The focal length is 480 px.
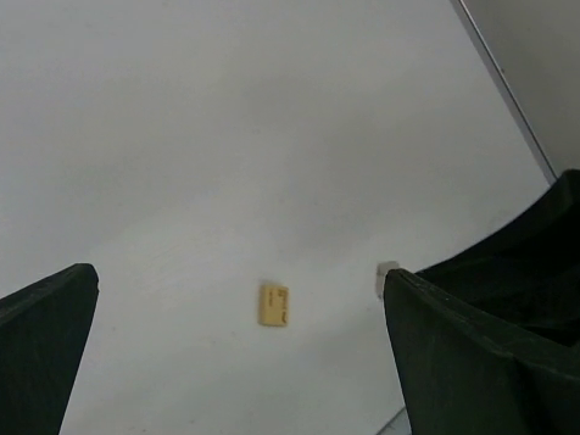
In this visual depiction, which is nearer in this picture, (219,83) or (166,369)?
(166,369)

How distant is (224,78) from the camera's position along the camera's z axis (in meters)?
0.43

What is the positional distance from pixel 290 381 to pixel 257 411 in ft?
0.12

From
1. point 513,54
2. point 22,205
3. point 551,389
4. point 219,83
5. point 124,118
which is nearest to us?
point 551,389

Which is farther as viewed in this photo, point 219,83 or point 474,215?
point 474,215

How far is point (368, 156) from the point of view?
0.50m

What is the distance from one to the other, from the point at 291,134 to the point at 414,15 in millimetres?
282

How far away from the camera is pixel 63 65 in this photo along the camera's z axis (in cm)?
35.9

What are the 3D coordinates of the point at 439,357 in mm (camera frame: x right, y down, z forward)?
(33, 31, 108)

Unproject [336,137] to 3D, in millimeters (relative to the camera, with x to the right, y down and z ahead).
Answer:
(47, -81, 487)

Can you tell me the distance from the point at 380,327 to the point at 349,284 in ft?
0.17

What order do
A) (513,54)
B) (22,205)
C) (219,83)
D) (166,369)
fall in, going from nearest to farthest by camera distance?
(22,205), (166,369), (219,83), (513,54)

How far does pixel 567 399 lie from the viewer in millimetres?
65

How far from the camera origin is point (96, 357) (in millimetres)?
318

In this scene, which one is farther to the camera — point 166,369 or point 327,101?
point 327,101

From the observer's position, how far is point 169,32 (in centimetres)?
41.7

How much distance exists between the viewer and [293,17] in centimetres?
50.0

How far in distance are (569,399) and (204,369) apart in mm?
322

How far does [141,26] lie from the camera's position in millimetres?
404

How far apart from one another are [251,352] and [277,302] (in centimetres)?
4.5

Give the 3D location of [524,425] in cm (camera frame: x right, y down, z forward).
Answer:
(3.6, 3.2, 7.4)

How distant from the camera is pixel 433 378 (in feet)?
0.36

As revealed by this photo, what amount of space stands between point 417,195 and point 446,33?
0.831ft
